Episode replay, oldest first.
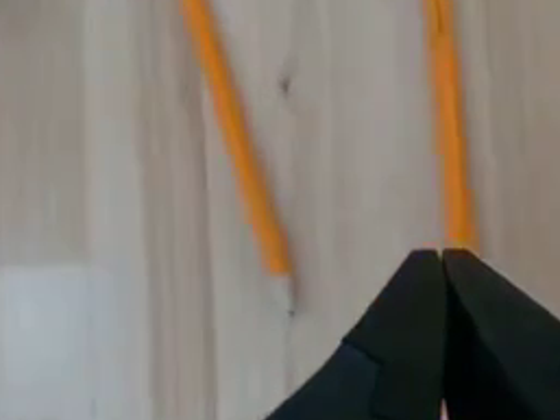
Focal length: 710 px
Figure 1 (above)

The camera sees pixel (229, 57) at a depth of 234 millimeters.
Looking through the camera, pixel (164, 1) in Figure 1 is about 243 millimeters away.
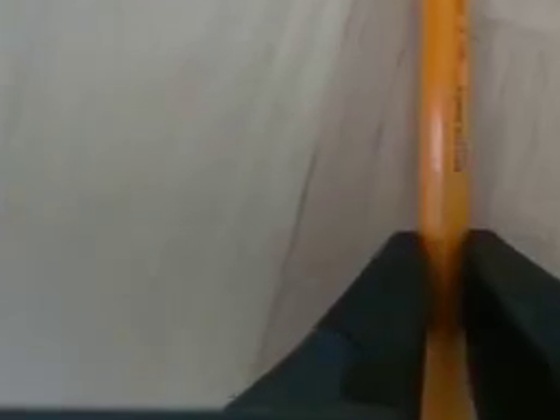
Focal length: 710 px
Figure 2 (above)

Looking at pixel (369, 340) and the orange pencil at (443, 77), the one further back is the orange pencil at (443, 77).
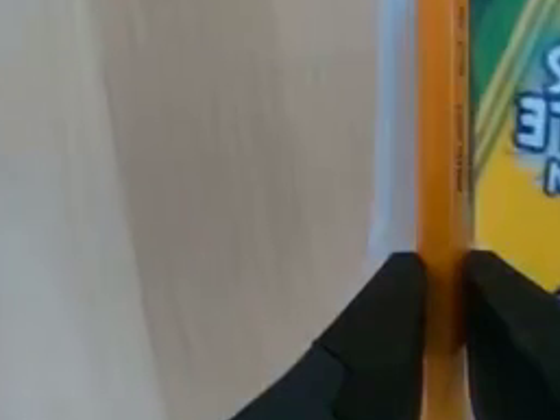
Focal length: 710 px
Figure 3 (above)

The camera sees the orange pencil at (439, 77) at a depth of 96 millimeters.
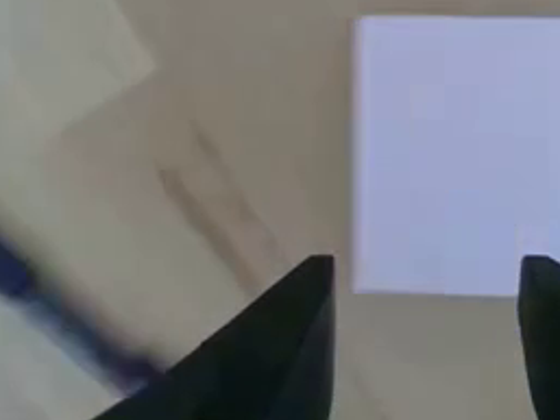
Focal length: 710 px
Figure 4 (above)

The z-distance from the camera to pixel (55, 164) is 212 millimeters.
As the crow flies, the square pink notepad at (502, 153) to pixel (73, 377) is 148 millimeters.
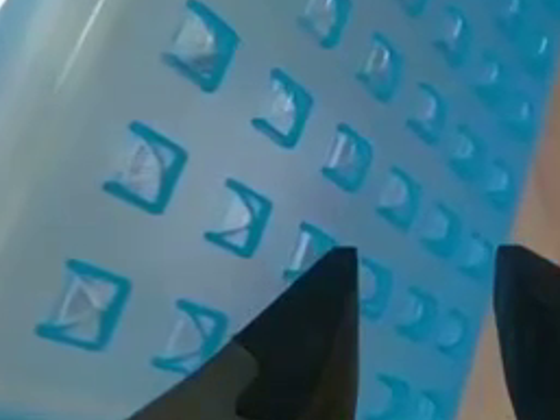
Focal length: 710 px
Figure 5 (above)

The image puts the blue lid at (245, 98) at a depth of 112 millimeters.
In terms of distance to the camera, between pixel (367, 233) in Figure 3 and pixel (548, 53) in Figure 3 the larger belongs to pixel (367, 233) in Figure 3.
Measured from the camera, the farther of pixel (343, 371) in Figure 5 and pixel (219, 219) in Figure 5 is pixel (219, 219) in Figure 5.
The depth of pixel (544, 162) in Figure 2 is 104 millimeters.
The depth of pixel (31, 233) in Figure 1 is 263 millimeters.
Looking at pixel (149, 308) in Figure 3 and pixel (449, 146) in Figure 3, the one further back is pixel (149, 308) in Figure 3.
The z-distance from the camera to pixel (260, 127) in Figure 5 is 115 millimeters.
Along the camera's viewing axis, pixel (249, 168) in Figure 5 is 115 millimeters out.
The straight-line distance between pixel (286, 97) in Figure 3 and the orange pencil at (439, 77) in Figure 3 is 79 millimeters.
